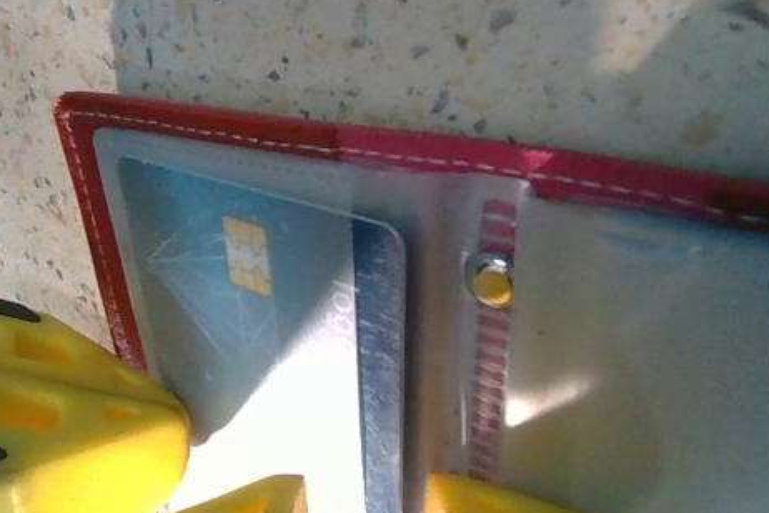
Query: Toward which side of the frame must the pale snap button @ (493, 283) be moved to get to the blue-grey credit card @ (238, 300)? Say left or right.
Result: Left
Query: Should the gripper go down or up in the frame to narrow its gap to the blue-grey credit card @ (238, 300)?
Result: Up
